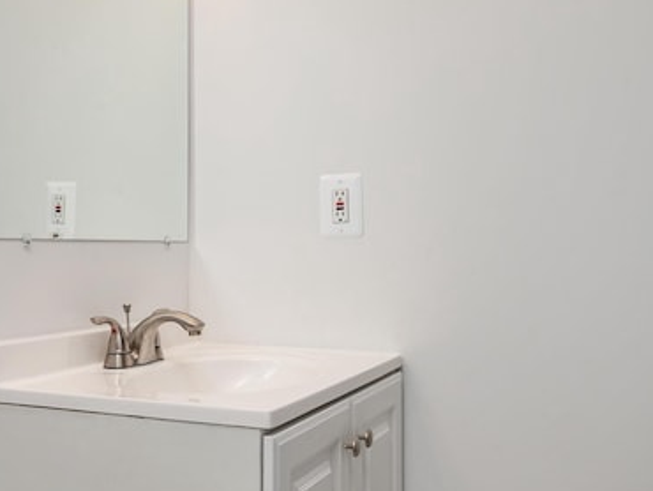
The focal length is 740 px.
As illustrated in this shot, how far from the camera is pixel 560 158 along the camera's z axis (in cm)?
142

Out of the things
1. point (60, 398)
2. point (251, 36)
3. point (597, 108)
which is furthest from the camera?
point (251, 36)

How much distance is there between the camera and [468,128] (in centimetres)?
149

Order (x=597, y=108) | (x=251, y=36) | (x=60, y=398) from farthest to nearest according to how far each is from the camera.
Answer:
(x=251, y=36) → (x=597, y=108) → (x=60, y=398)

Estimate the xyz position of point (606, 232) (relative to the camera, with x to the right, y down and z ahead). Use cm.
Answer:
(51, -2, 139)

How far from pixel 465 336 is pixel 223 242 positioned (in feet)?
1.89

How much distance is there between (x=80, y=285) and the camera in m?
1.38

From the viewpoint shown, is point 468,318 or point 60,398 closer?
point 60,398

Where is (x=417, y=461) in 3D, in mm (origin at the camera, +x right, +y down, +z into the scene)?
(183, 439, 1501)

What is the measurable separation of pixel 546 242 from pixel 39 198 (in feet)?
3.10

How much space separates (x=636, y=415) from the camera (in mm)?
1371

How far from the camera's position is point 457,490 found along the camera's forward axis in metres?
1.47

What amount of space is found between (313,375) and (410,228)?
0.40 metres

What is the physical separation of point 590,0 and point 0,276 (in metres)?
1.17

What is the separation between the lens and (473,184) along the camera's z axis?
1.48 meters

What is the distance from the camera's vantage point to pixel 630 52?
138cm

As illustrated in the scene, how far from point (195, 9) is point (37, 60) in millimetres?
518

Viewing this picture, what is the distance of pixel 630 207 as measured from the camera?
1.38m

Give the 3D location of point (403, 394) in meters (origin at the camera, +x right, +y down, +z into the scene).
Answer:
(0.16, 0.31, 1.51)

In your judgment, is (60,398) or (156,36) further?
(156,36)

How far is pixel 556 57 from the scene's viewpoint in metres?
1.43

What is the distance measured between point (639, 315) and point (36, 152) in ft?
3.70

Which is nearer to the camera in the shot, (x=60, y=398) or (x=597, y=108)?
(x=60, y=398)
